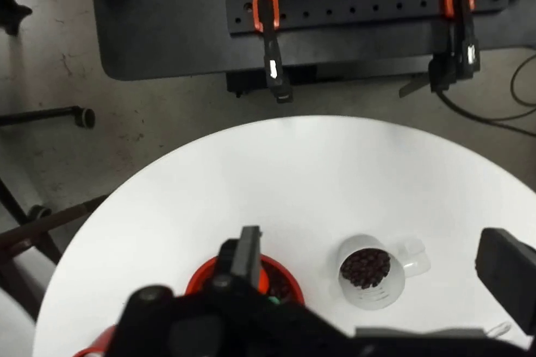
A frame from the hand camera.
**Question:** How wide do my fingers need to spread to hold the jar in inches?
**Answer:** 4.7 inches

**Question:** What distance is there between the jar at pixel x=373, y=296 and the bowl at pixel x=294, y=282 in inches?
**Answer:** 4.9 inches

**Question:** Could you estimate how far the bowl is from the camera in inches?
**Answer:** 21.5 inches

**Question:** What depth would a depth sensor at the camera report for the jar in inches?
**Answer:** 23.0 inches

